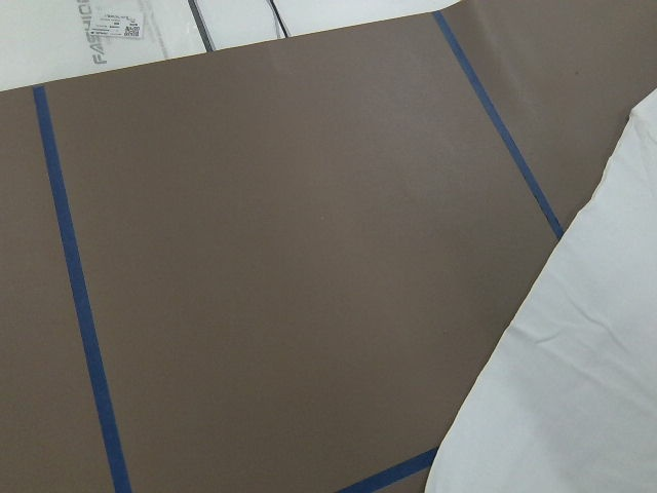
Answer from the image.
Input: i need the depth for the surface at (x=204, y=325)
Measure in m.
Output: 0.362
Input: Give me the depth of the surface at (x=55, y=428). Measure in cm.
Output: 32.3
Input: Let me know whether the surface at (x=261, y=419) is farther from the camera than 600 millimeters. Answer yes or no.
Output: No.
